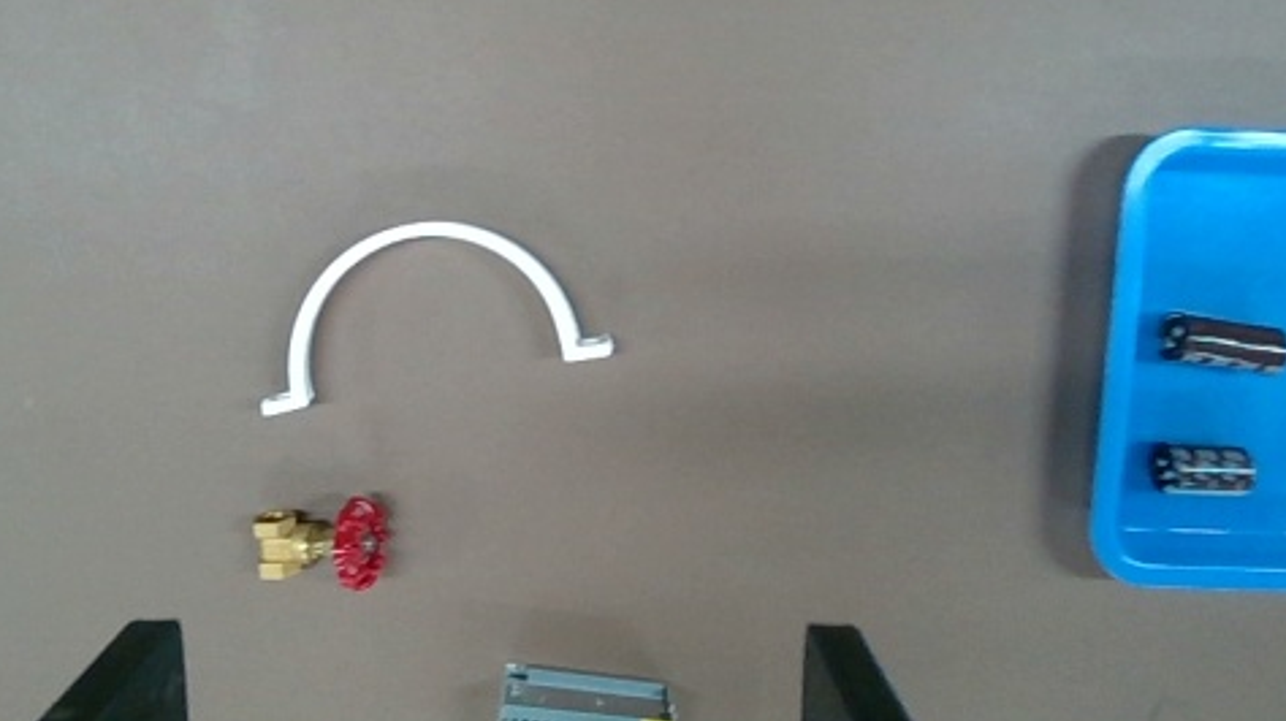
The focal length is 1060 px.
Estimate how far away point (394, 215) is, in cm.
60.3
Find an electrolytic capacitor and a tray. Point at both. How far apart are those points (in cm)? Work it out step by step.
Electrolytic capacitor: at (1192, 340), depth ≈ 59.2 cm
Tray: at (1284, 231), depth ≈ 61.4 cm
Difference across the image ≈ 9.3 cm
Depth difference = 61.4 - 59.2 = 2.2 cm
Total distance = √(difference across the image² + depth difference²) = √(9.3² + 2.2²) = 9.6 cm
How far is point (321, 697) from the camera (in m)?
0.632
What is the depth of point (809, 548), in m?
0.628
